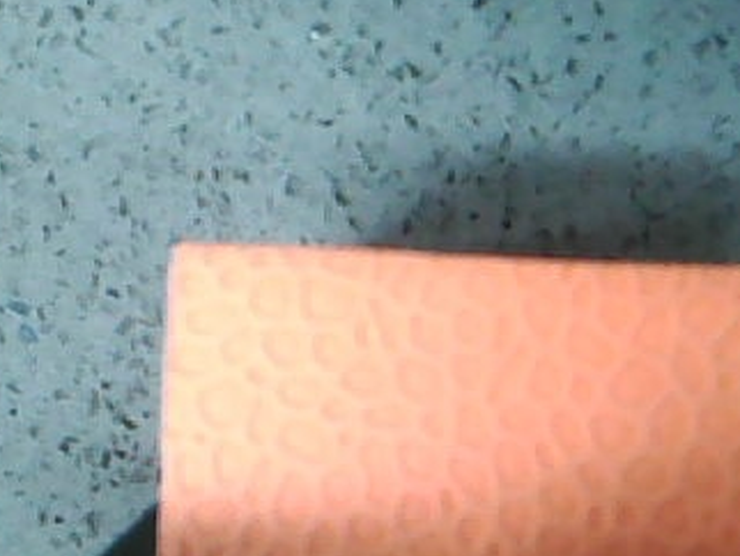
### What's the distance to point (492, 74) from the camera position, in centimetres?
Roughly 15.9 centimetres.

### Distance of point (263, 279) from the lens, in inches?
Roughly 3.8 inches.

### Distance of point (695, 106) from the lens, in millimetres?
Roughly 152 millimetres.

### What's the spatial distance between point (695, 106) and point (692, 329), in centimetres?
Roughly 7.2 centimetres.

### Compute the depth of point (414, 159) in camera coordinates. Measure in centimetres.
Roughly 15.9 centimetres.

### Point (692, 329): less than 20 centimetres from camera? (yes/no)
Yes.

